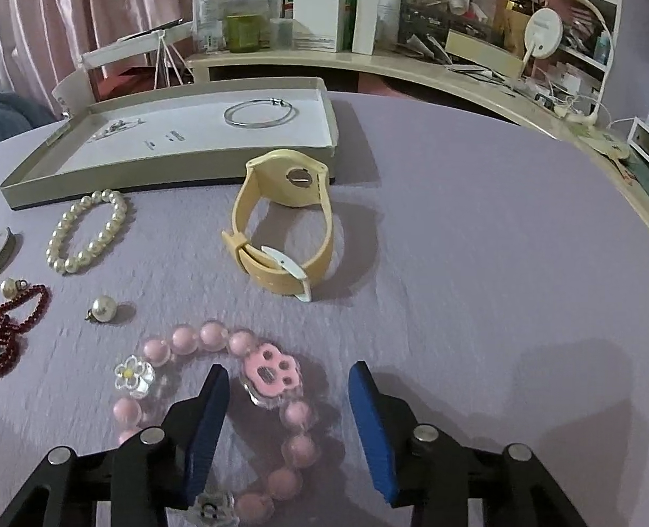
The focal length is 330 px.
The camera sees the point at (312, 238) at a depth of 18.1 cm.
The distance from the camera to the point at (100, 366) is 11.7 cm.
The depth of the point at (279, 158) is 16.8 cm.
